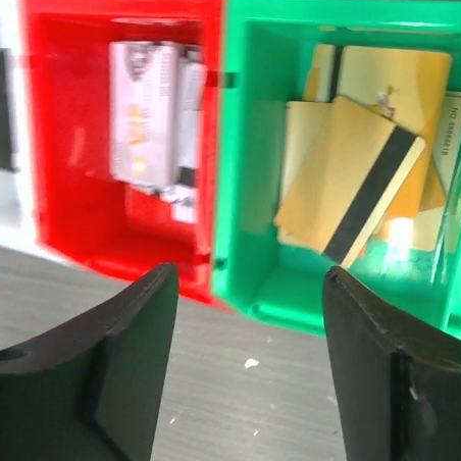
Sideways move to line up with the green bin at pixel x=268, y=272, please.
=> right 0.5 in
Is the tool tip left of the red bin at pixel x=106, y=223?
(A) Yes
(B) No
=> B
Given the gripper's current pointing direction, how far ahead of the fingertips is the red bin at pixel x=106, y=223?
(A) 2.2 in
(B) 0.5 in
(C) 1.0 in
(D) 4.6 in
=> D
